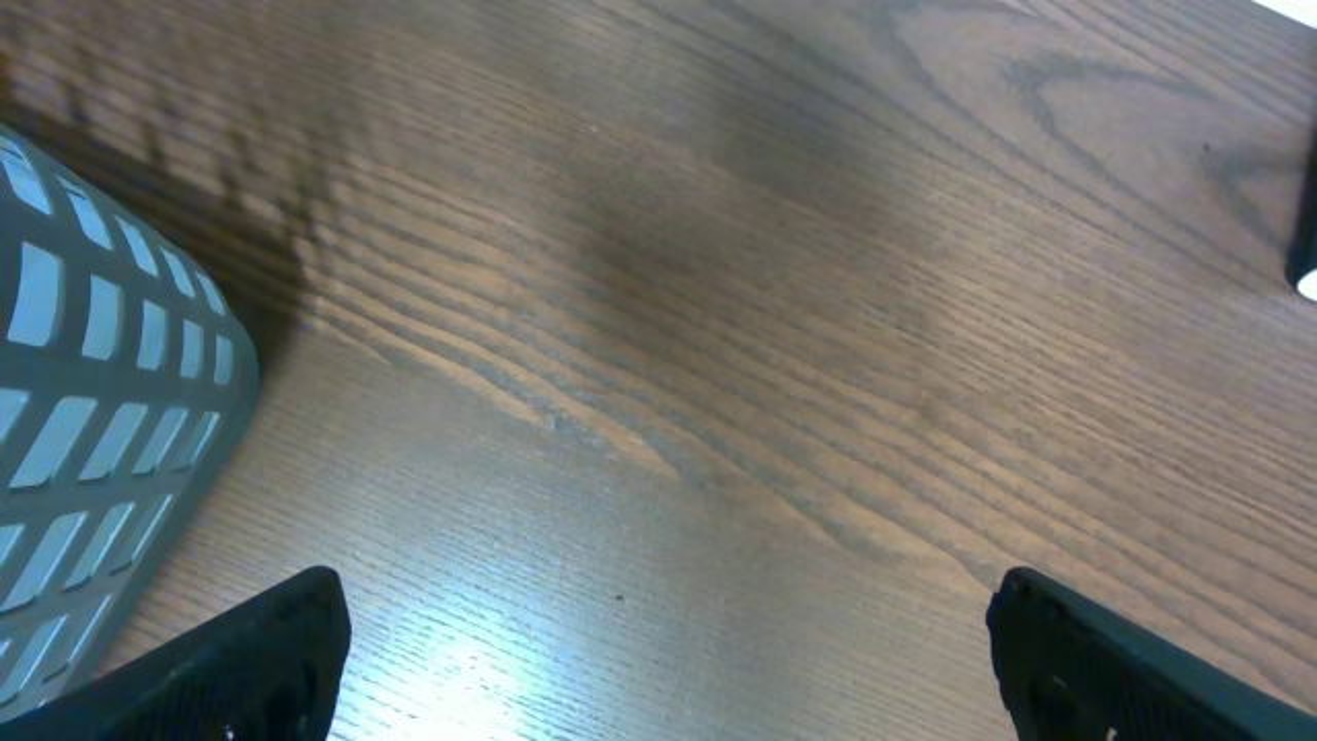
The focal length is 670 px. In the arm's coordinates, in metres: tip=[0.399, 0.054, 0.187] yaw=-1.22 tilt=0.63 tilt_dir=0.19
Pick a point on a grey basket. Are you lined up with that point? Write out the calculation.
Grey basket: at (130, 381)
Where the gripper would land if lowered straight down: (605, 524)
Gap right in the picture ≈ -0.136 m
Gap up in the picture ≈ 0.044 m
Picture right, in the arm's axes = (cos(yaw), sin(yaw)) = (cos(-1.22), sin(-1.22)) = (0.344, -0.939)
Picture up, in the arm's axes = (-sin(yaw), cos(yaw)) = (0.939, 0.344)
Move = gap right × picture right + gap up × picture up = -0.136 × (0.344, -0.939) + 0.044 × (0.939, 0.344) = (-0.005, 0.143) m
New position = tip + move = (0.399, 0.054) + (-0.005, 0.143) = (0.394, 0.197) m
Length of the move = √((-0.005)² + 0.143²) = 0.143 m
Lined up (within 0.02 m)? 0.143 ≥ 0.02, so no
